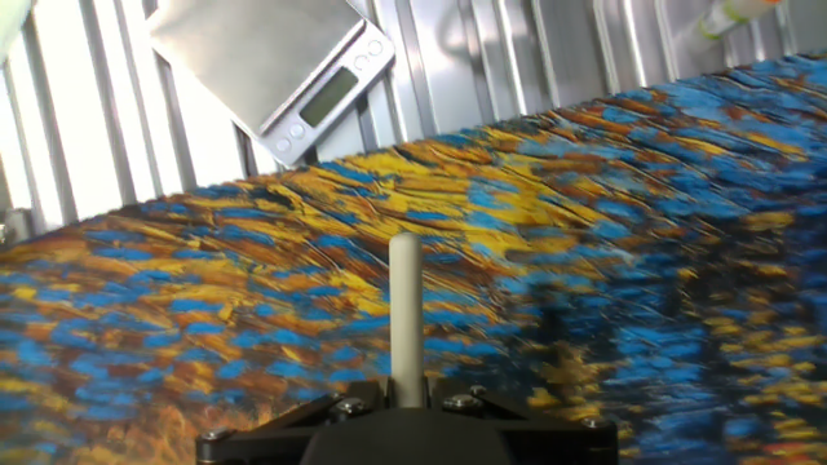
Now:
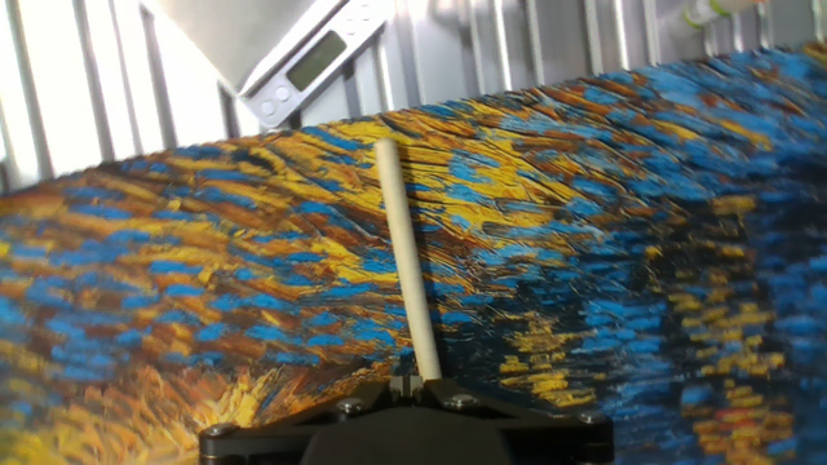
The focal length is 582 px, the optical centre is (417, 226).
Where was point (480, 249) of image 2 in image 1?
[502, 277]
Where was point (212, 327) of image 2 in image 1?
[233, 364]
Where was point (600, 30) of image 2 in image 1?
[614, 49]
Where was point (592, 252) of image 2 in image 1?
[622, 276]
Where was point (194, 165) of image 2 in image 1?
[212, 205]
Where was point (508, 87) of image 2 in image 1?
[523, 111]
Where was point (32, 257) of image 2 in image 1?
[57, 300]
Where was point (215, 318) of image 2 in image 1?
[235, 355]
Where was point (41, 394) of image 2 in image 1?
[66, 434]
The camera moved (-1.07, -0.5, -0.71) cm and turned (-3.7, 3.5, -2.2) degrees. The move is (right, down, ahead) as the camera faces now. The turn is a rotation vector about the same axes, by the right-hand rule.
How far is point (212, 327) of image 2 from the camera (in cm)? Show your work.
Match in image 1: (233, 364)
Lens distortion: small
With the camera's turn undone = (233, 364) rotated by (3.7, -3.5, 2.2) degrees = (191, 320)
Parallax in x = 191 - 212 = -21 px
Pixels from centre = 191 - 417 = -226 px
Depth = (focal length * move right - pixels from centre * move ahead) / parallax = (582 * (-1.07) - (-226) * (-0.71)) / (-21) = (-622.74 - 160.46) / (-21) = -783.2 / (-21) = 37.3 cm
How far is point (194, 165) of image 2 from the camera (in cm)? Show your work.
Match in image 1: (212, 205)
Lens distortion: small
With the camera's turn undone = (212, 205) rotated by (3.7, -3.5, 2.2) degrees = (172, 157)
Parallax in x = 172 - 194 = -22 px
Pixels from centre = 172 - 417 = -245 px
Depth = (focal length * move right - pixels from centre * move ahead) / parallax = (582 * (-1.07) - (-245) * (-0.71)) / (-22) = (-622.74 - 173.95) / (-22) = -796.69 / (-22) = 36.2 cm
